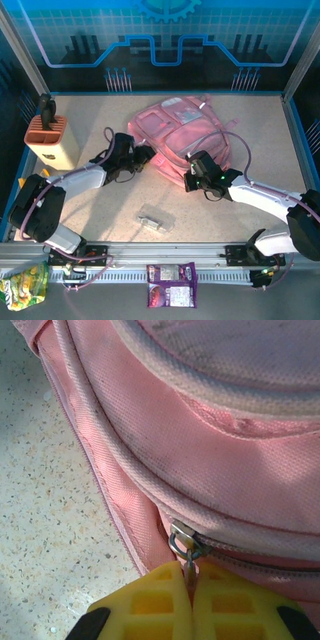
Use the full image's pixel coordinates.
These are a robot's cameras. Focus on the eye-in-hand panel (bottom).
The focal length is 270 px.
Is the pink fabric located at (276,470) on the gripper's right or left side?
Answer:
Right.
